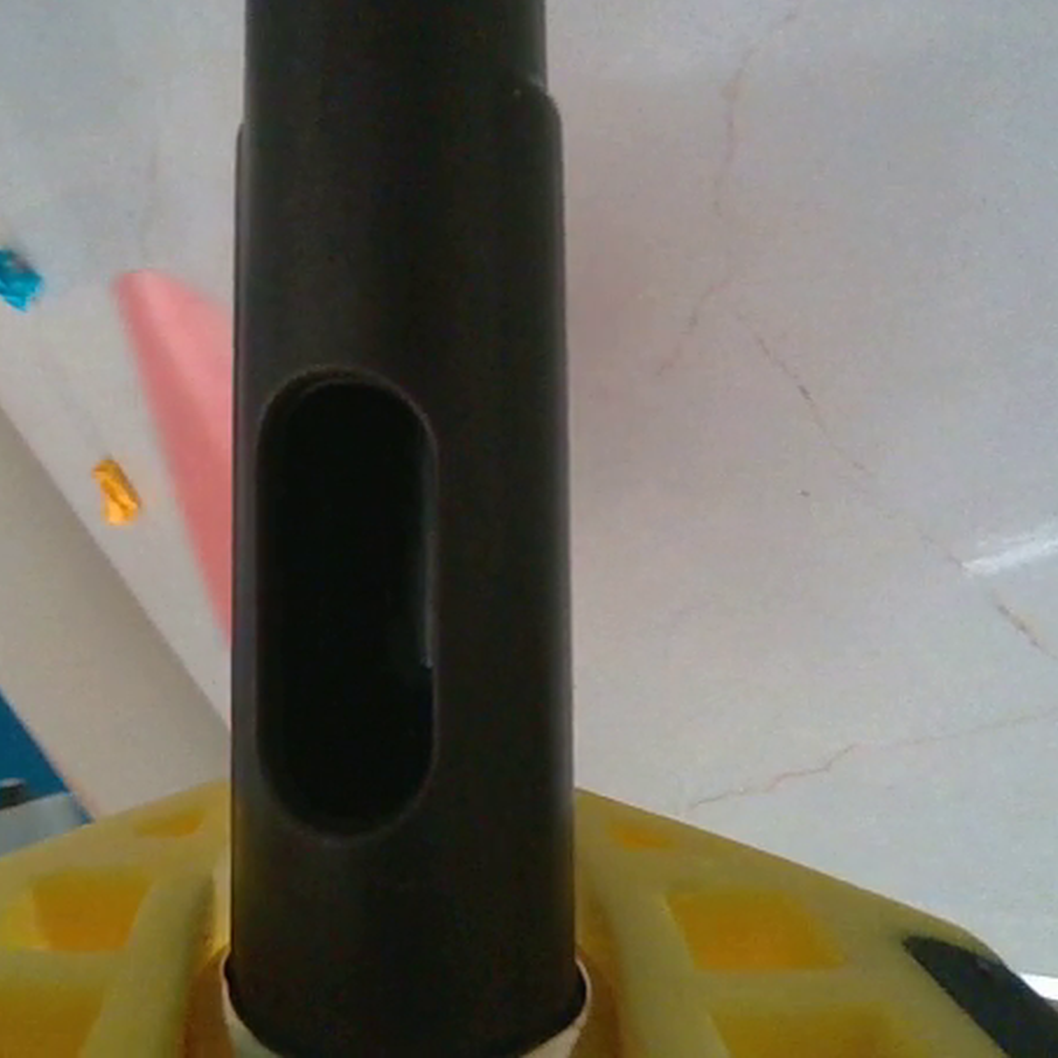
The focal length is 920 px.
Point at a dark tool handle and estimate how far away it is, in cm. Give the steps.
Position in the image: (402, 624)
Opposite edges: (237, 497), (564, 497)
Apparent size = 564 − 237 = 327 px
Physical size ≈ 2.0 cm
Distance from the camera = focal length × physical size / apparent size = 920 × 2.0 / 327 = 5.6 cm
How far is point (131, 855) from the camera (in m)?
0.077
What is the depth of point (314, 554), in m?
0.058
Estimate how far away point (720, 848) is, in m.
0.078
